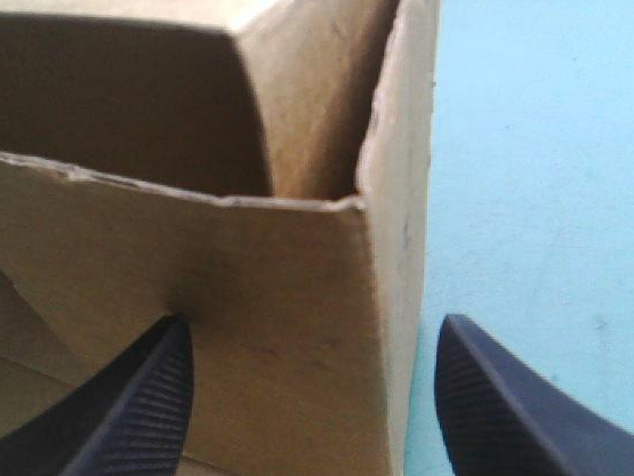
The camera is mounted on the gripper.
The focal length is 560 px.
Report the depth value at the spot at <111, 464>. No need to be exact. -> Roughly 3 inches.
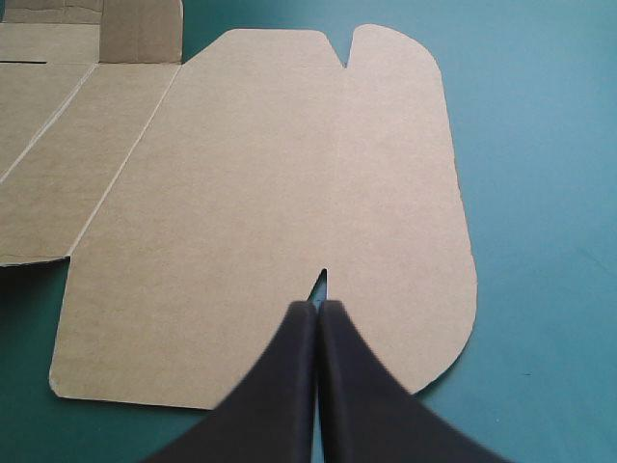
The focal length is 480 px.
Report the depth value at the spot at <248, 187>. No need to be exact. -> Roughly 14 inches.
